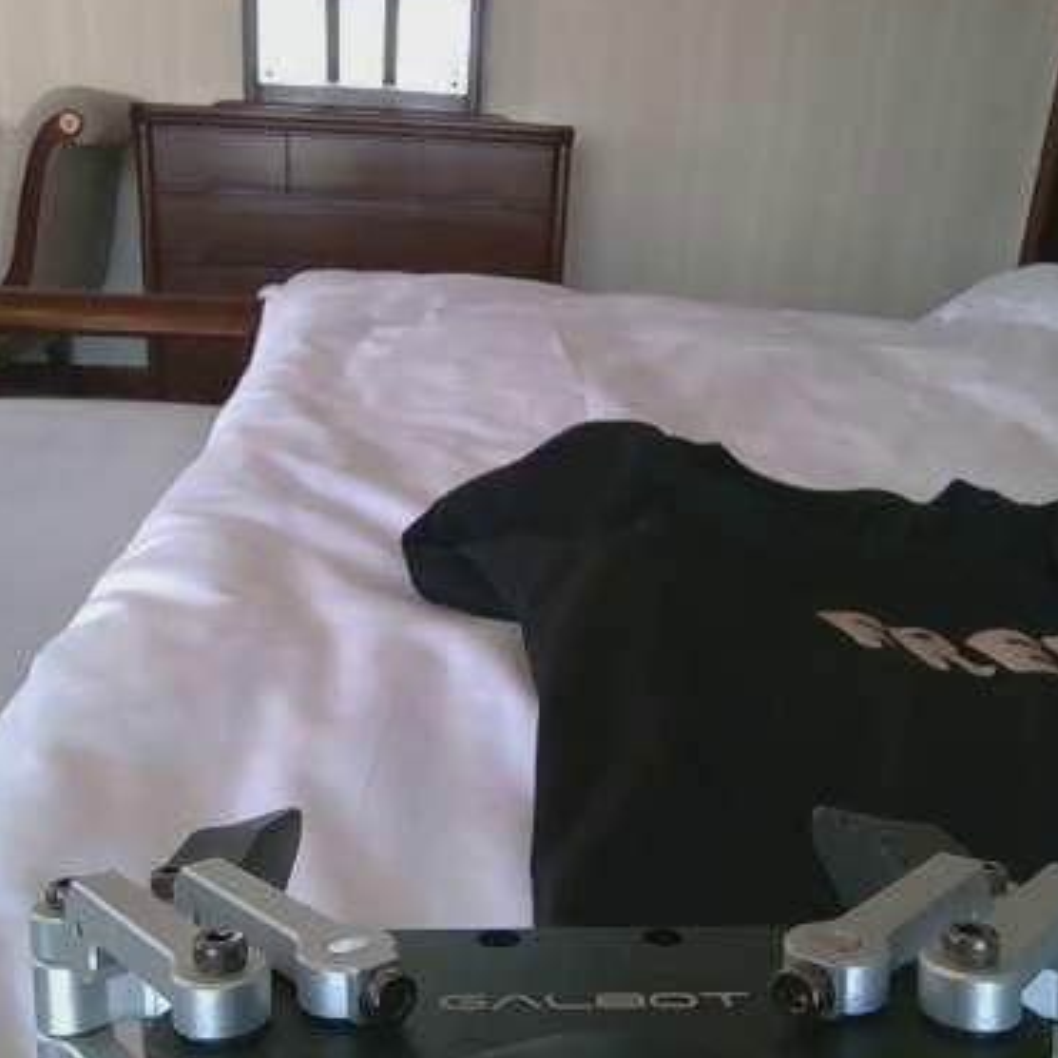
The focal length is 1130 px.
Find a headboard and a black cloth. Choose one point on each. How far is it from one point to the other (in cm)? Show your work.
Headboard: pixel (255, 195), depth ≈ 298.4 cm
Black cloth: pixel (757, 651), depth ≈ 45.2 cm
Difference across the image ≈ 128.5 cm
Depth difference = 298.4 − 45.2 = 253.2 cm
Distance = √(difference across the image² + depth difference²) = √(128.5² + 253.2²) = 283.9 cm
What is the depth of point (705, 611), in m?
0.470
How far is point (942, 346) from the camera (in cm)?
133.5
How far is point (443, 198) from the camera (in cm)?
302.2
